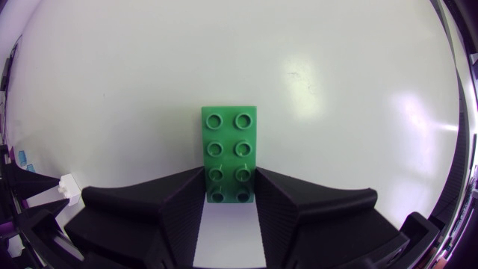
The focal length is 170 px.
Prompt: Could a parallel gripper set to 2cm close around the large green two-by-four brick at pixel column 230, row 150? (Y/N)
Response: N

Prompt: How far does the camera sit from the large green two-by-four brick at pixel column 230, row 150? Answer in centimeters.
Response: 10.6

